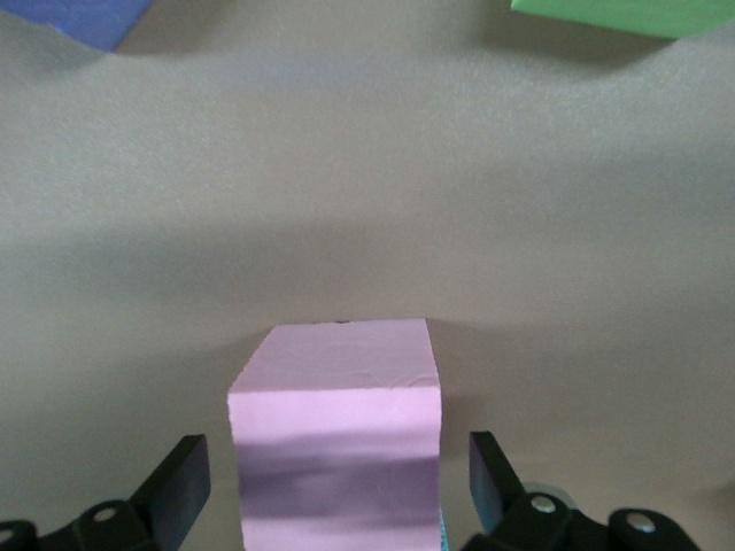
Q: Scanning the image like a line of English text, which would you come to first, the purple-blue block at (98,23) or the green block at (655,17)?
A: The purple-blue block
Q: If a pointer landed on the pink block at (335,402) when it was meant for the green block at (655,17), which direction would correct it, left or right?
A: Right
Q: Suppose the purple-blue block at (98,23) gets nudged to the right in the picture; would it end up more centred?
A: Yes
